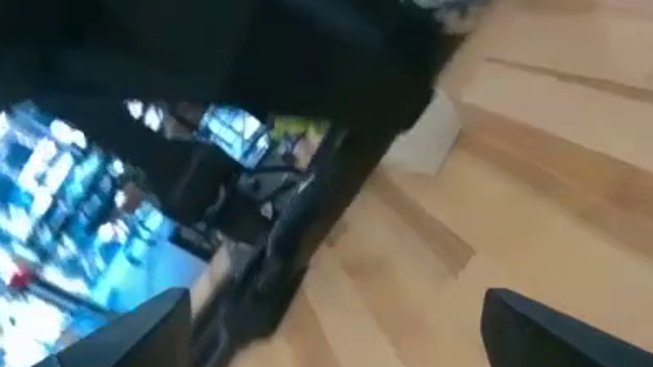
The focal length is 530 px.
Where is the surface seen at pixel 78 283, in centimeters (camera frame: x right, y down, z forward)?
(-177.8, 71.6, 367.1)

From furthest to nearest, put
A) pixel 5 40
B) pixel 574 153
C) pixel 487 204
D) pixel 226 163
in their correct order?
pixel 226 163 > pixel 487 204 > pixel 574 153 > pixel 5 40

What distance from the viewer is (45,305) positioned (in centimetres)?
371.5

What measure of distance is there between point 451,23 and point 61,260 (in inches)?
158.79

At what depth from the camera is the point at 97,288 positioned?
12.147ft

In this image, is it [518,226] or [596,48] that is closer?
[518,226]

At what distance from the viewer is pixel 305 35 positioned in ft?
0.281

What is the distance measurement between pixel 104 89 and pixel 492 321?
0.277 ft

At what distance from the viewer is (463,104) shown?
460 mm

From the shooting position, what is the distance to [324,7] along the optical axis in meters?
0.086

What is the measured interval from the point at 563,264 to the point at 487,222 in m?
0.070

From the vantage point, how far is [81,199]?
11.655ft

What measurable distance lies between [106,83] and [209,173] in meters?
0.406

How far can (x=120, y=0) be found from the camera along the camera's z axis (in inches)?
3.28

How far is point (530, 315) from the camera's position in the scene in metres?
0.091

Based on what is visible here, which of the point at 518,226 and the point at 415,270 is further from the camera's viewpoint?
the point at 415,270

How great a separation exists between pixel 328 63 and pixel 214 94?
21 mm

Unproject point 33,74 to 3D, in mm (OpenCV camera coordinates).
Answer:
(-49, -18, 88)

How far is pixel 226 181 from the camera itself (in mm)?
513

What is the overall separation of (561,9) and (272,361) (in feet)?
1.233

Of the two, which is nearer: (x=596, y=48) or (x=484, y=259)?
(x=484, y=259)

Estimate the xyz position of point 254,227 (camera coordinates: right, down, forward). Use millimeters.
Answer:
(-74, 46, 539)

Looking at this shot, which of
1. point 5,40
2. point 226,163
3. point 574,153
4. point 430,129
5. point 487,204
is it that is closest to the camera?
point 5,40
